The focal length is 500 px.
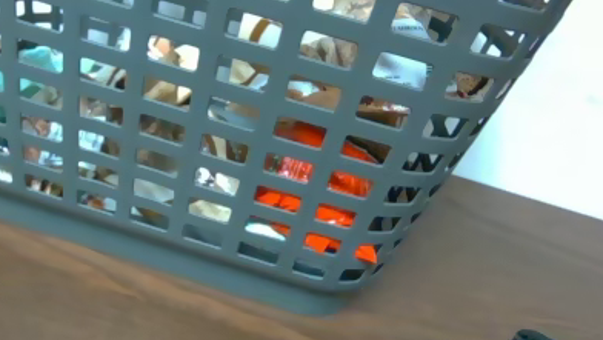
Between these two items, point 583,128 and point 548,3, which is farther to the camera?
point 583,128

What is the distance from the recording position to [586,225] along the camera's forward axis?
2.068ft

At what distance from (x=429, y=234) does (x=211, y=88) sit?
0.322m

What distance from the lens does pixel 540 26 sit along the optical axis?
0.767 feet

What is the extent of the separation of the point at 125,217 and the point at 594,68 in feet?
1.711

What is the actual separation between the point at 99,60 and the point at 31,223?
15.9 centimetres

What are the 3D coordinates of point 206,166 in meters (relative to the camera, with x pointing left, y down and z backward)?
(0.054, -0.002, -0.278)

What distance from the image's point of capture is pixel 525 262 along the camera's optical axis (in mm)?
512

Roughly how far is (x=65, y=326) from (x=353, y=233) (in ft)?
0.594

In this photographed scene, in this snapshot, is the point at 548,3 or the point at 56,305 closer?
the point at 548,3

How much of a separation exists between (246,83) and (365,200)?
91mm

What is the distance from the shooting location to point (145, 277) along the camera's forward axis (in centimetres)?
33.5

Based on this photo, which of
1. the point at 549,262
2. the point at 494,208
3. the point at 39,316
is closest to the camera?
the point at 39,316

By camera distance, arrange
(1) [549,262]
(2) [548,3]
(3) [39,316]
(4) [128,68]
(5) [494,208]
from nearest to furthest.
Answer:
(2) [548,3], (4) [128,68], (3) [39,316], (1) [549,262], (5) [494,208]

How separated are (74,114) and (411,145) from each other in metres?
0.185

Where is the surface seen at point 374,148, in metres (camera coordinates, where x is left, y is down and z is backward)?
(-0.039, -0.012, -0.284)

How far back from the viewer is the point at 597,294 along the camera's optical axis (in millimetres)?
501

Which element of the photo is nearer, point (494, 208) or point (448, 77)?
point (448, 77)

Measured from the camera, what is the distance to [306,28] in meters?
0.232

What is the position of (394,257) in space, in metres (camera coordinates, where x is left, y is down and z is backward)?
(-0.080, 0.077, -0.451)

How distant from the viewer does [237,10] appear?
0.238 metres

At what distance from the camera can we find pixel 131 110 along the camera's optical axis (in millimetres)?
262

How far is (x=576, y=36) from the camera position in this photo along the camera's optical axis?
571 mm
